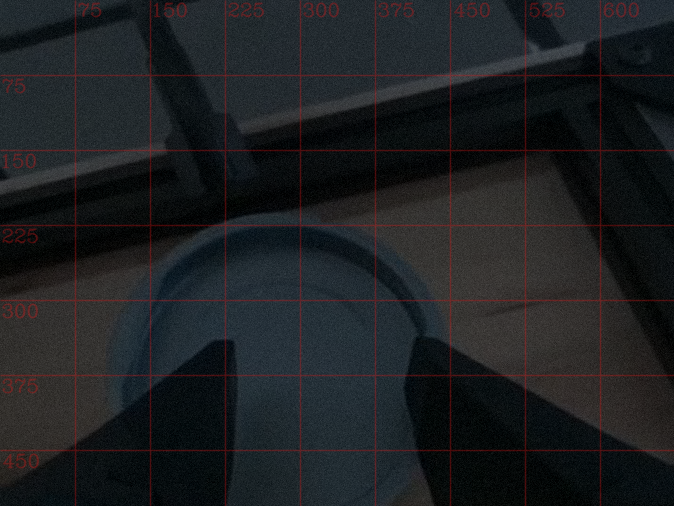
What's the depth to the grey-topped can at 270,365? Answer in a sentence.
Its depth is about 112 millimeters.
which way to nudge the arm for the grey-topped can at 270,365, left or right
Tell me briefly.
Looks like left.
